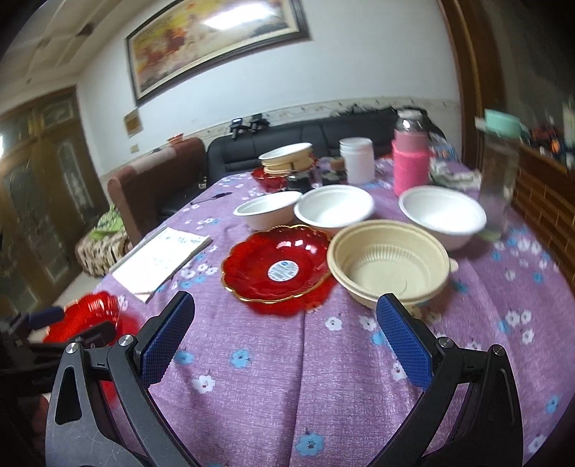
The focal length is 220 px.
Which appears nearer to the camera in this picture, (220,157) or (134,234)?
(134,234)

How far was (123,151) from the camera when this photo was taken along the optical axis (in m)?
2.069

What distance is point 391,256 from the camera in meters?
0.278

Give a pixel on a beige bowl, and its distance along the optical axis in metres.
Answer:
(388, 262), 0.280 metres

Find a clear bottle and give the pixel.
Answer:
(498, 180)

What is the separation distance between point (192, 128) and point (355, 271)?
206.2cm

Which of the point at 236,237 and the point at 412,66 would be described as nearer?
the point at 236,237

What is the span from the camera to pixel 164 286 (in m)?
0.350

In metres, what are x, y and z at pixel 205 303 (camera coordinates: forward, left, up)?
(0.300, 0.117, -0.100)

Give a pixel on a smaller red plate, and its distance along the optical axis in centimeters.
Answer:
[277, 266], 33.6 centimeters

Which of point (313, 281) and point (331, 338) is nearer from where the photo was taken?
point (331, 338)

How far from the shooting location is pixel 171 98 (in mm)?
1643

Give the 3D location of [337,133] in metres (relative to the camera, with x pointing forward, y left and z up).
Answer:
(1.385, -0.362, 0.699)

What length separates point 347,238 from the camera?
28.9 centimetres

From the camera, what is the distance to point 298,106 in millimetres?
1512

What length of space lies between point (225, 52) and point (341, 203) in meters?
1.860

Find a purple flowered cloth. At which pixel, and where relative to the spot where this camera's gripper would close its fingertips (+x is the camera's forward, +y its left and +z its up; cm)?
(323,377), offset (4.4, -3.5, -9.6)

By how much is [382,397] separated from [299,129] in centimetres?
158.4

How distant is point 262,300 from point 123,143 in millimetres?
2878

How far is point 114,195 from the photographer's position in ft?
3.603

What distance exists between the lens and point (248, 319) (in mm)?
262

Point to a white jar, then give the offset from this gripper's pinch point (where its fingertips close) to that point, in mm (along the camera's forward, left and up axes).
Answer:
(357, 160), offset (368, -174, 218)

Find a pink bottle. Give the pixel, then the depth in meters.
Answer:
(412, 162), 0.357 meters
